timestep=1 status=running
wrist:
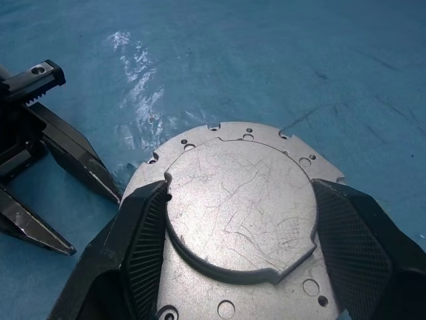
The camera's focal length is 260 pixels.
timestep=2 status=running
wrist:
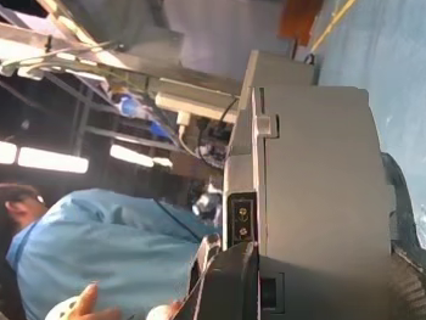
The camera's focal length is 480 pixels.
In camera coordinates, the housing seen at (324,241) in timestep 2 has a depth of 0.090 metres.
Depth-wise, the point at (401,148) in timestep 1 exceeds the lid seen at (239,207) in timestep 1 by 0.074 metres.
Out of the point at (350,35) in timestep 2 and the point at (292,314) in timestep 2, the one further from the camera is the point at (350,35) in timestep 2.
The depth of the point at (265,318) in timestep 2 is 0.090 metres.
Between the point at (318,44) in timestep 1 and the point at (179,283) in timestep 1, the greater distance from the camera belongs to the point at (318,44) in timestep 1.
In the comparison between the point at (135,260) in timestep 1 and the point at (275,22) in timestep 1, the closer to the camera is the point at (135,260) in timestep 1.
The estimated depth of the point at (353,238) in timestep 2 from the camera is 0.090 metres.
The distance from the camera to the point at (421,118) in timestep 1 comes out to 0.185 metres.
